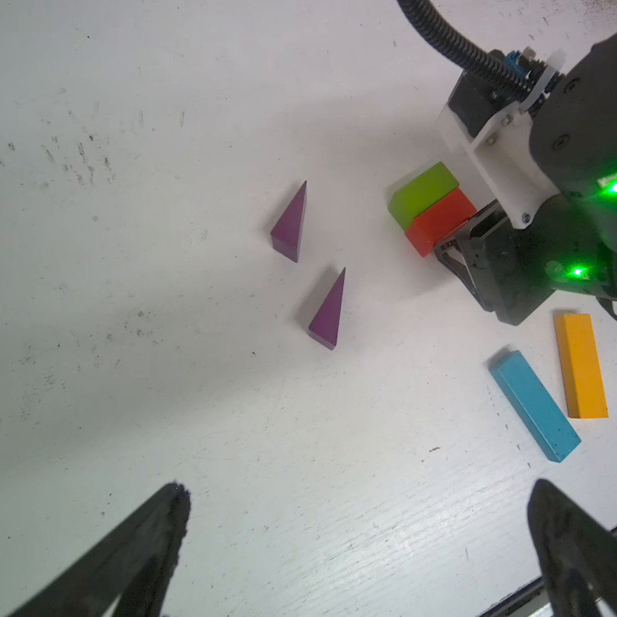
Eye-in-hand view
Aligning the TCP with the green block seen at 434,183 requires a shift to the right.
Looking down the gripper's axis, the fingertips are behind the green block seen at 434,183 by 277 millimeters.
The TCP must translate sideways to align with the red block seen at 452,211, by 87 millimeters right.
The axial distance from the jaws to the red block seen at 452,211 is 261 millimeters.
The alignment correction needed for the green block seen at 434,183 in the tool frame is 72 millimeters right and 36 millimeters up.
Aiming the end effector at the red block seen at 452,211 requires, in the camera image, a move up.
